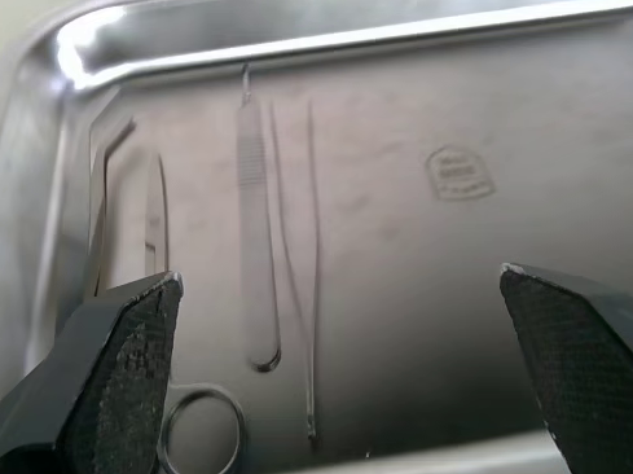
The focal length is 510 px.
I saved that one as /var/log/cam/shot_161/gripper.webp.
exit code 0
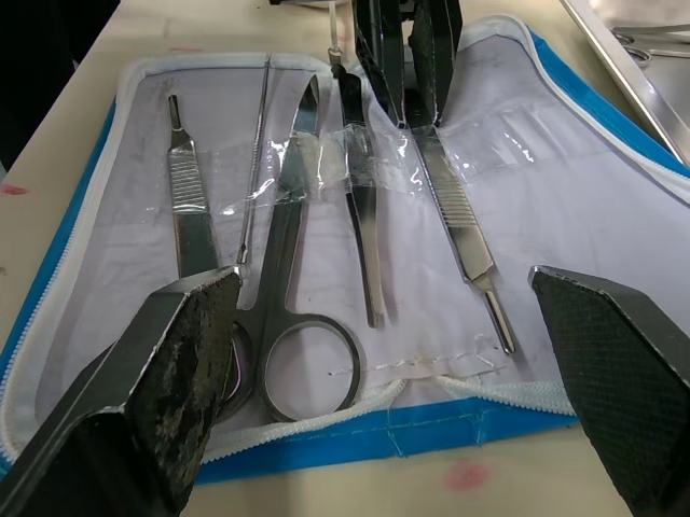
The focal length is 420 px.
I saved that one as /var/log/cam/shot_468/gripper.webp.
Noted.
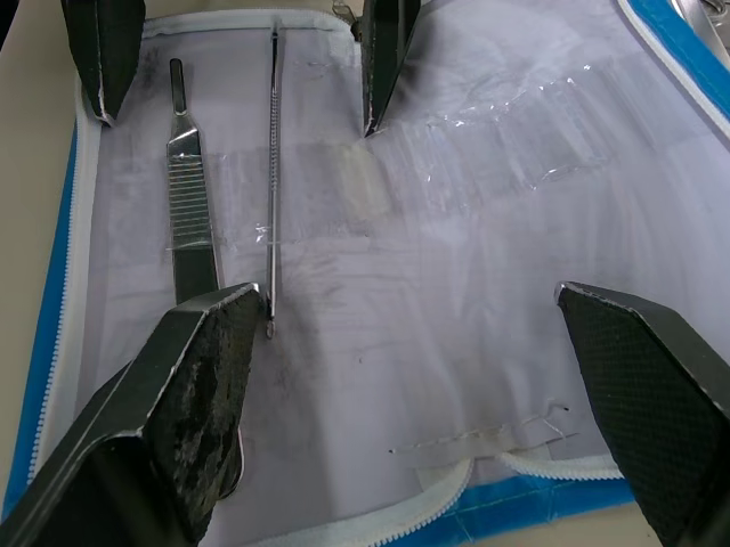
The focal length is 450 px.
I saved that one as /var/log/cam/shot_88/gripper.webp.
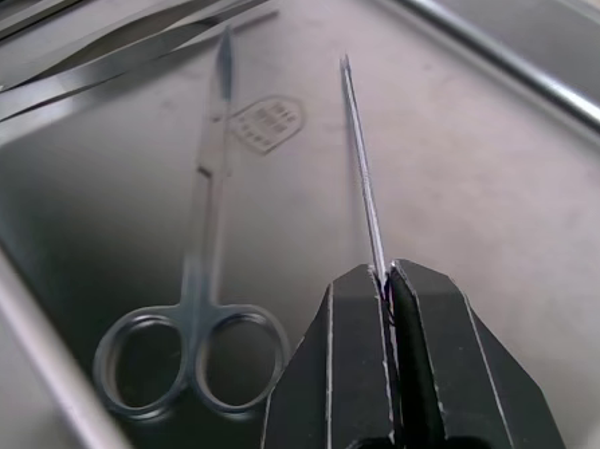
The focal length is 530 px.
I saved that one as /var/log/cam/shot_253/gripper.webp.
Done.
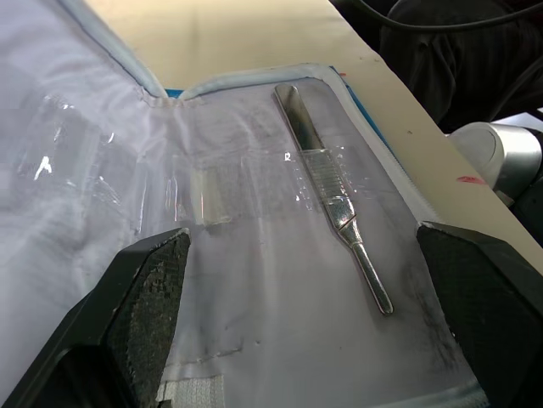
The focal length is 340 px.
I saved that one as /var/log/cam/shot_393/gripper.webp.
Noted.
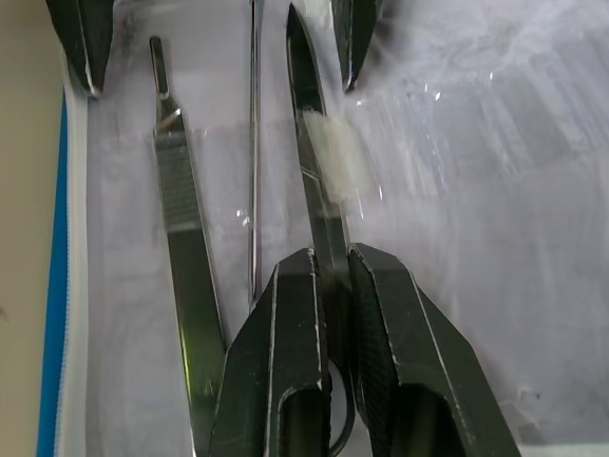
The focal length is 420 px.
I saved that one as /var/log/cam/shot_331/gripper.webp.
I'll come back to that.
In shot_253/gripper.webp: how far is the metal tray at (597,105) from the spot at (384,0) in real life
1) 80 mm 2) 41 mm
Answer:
1) 80 mm
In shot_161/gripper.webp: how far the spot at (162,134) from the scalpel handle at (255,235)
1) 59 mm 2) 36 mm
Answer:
1) 59 mm
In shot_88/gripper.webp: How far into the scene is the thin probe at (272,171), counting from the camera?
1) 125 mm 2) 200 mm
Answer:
1) 125 mm
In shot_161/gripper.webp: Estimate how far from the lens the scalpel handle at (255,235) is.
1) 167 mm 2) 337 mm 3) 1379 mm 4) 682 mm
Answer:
1) 167 mm
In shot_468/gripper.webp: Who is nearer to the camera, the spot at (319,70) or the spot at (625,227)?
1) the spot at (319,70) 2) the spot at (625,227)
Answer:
2) the spot at (625,227)
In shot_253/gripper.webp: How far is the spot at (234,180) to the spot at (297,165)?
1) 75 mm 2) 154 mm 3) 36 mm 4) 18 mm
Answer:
4) 18 mm
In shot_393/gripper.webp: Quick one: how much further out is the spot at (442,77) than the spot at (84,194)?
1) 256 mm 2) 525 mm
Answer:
2) 525 mm
